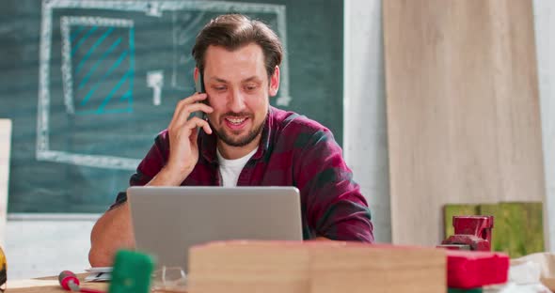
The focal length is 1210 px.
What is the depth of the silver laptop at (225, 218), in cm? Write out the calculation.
Endpoints: (133, 228), (301, 228)
Real size ≈ 22.9 cm
Apparent size = 301 − 133 = 168 px
Distance = focal length × real size ÷ apparent size = 1210 × 22.9 ÷ 168 = 164.9 cm
